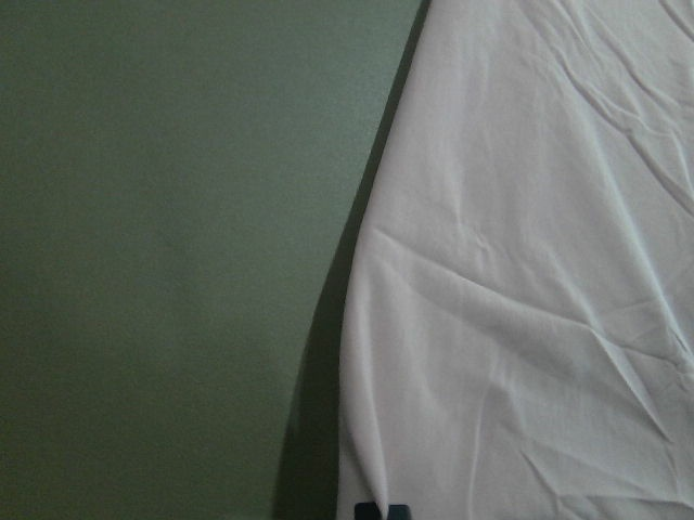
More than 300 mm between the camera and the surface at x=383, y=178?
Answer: No.
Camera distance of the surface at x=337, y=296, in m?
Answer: 0.18
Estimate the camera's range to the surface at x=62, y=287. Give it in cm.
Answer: 14
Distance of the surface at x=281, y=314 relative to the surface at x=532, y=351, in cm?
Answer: 11
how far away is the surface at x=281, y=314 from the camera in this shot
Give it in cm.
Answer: 17
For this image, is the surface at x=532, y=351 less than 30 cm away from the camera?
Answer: Yes.
